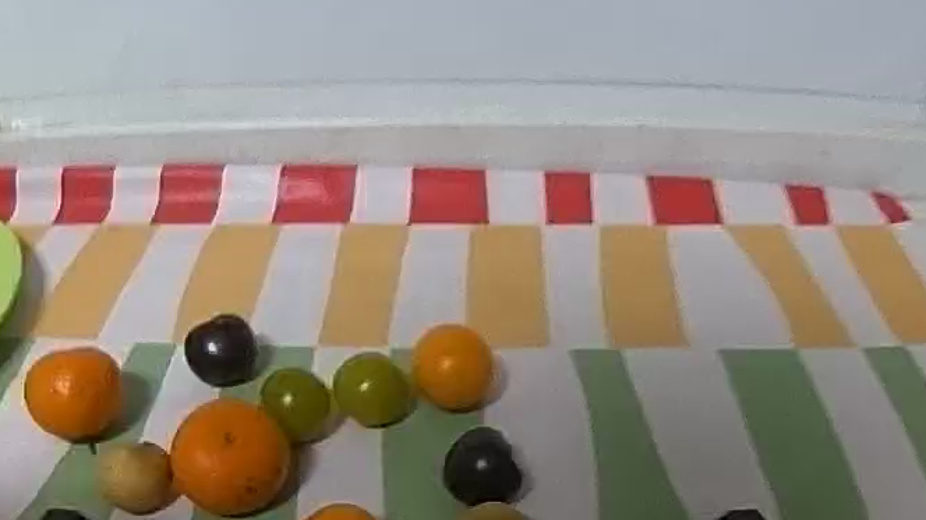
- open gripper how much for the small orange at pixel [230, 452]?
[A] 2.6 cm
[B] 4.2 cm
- B
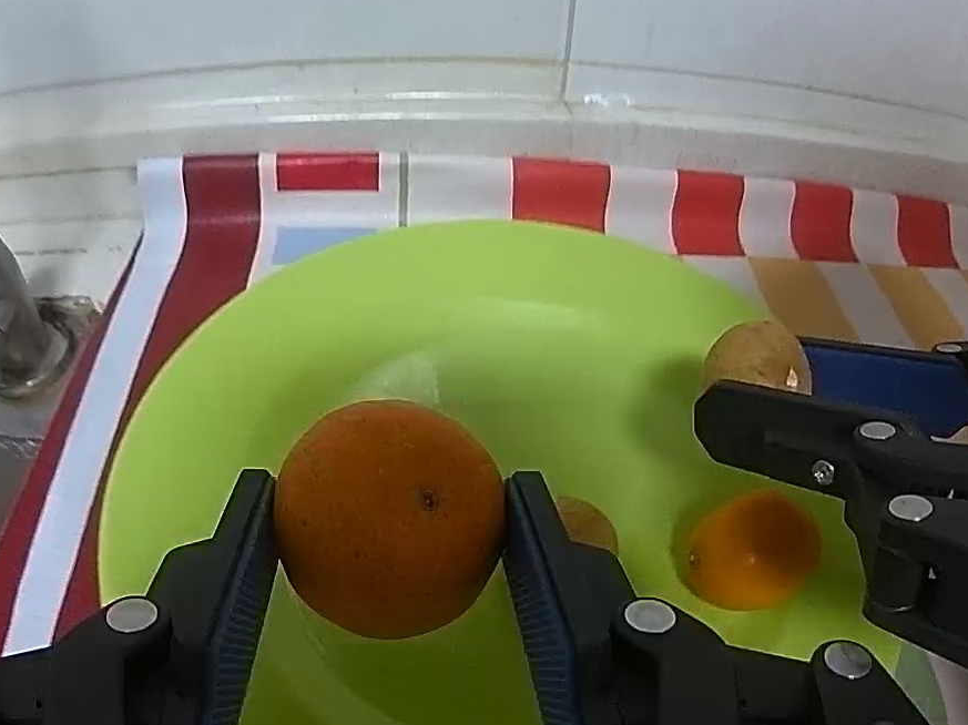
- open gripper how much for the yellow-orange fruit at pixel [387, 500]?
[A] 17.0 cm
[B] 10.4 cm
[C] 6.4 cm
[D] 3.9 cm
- D
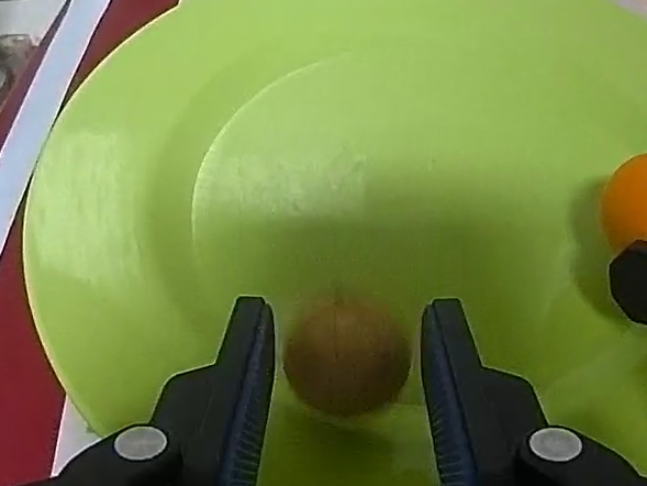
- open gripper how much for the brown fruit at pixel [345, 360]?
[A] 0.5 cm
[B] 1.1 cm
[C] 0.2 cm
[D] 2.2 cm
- D
